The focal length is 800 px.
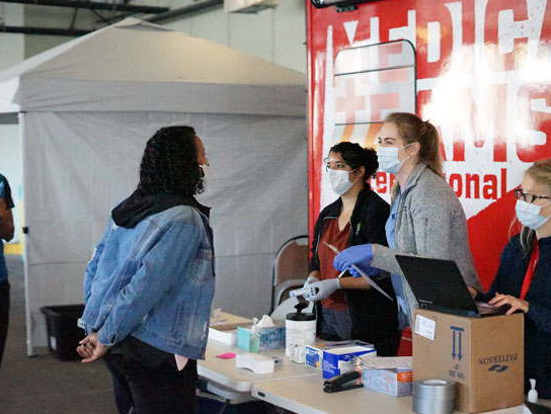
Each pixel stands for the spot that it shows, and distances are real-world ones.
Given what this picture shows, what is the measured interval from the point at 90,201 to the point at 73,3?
756 centimetres

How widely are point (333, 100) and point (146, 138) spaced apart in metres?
2.98

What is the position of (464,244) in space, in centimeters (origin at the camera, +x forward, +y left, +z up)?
(291, -68, -13)

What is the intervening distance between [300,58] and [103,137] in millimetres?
4777

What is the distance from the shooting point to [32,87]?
612cm

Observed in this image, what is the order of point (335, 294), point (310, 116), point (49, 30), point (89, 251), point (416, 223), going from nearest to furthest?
point (416, 223) → point (335, 294) → point (310, 116) → point (89, 251) → point (49, 30)

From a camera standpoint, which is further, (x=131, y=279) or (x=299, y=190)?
(x=299, y=190)

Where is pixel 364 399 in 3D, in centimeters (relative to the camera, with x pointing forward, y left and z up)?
(257, -28, -61)

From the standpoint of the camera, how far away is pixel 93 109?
635 centimetres

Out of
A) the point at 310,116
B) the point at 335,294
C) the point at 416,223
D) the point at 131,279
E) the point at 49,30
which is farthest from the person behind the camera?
the point at 49,30

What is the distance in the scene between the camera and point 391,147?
310 cm

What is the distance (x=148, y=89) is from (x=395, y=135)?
373 centimetres

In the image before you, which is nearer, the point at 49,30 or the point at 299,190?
the point at 299,190

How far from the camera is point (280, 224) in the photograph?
7236 mm

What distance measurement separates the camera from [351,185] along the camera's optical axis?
363 centimetres

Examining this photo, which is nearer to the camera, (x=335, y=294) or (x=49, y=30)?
(x=335, y=294)

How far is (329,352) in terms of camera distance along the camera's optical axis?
2.83 m

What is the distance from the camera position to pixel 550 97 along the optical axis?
3007 mm

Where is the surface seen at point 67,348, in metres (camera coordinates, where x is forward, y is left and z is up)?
(6.20, 1.61, -1.10)

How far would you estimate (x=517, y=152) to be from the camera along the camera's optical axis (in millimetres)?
3149

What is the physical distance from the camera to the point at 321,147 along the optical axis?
13.4 feet

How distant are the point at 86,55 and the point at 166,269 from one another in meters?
4.55

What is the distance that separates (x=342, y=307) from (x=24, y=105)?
367 cm
